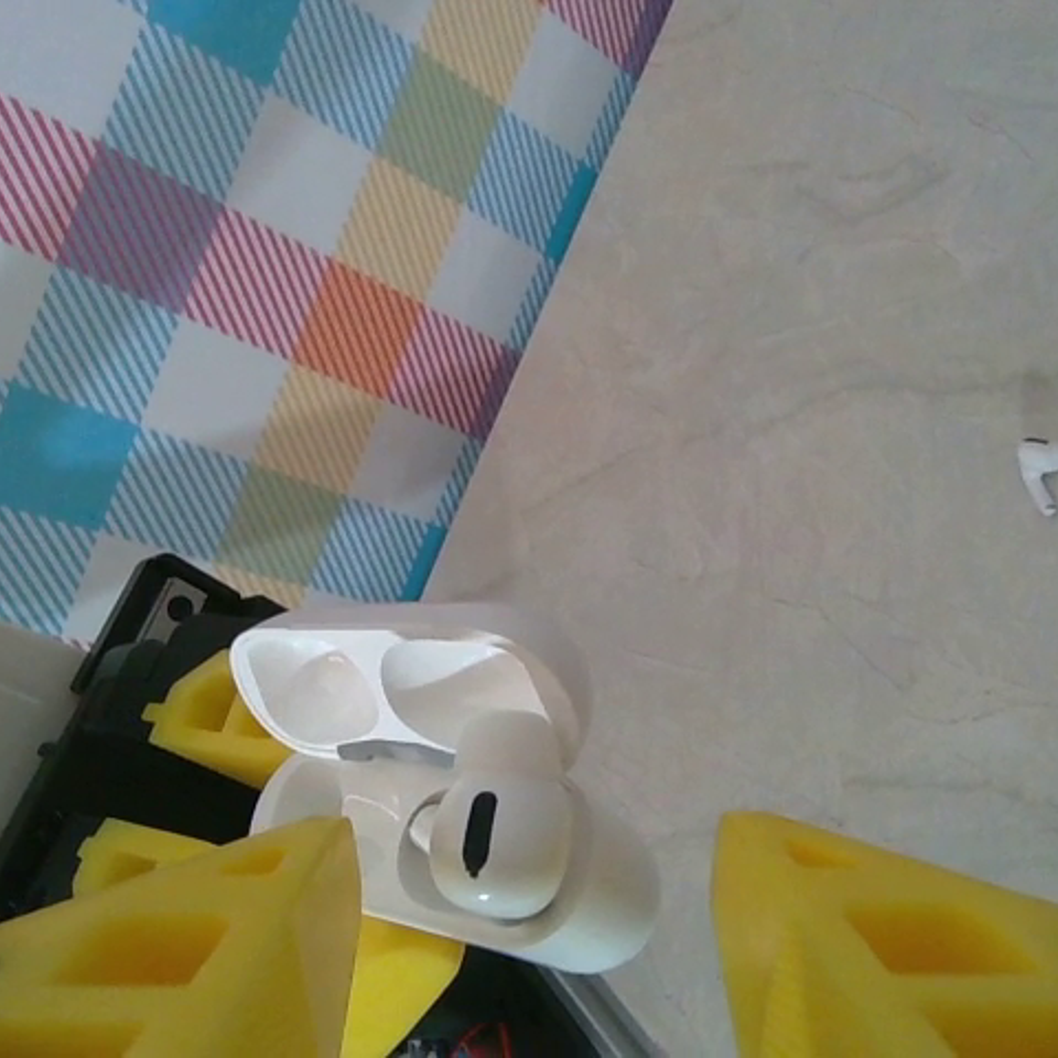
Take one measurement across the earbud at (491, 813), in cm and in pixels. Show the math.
Physical span ≈ 2.3 cm
Opposite edges: (491, 713), (491, 915)
Apparent span = 915 − 713 = 202 px
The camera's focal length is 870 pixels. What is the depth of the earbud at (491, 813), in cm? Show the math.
Distance = focal length × physical span / apparent span = 870 × 2.3 / 202 = 9.9 cm
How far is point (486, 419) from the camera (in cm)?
78.9
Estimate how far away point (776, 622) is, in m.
0.448
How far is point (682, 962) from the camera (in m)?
0.436
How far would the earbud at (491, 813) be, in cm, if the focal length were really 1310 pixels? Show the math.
Distance = focal length × physical span / apparent span = 1310 × 2.3 / 202 = 14.9 cm
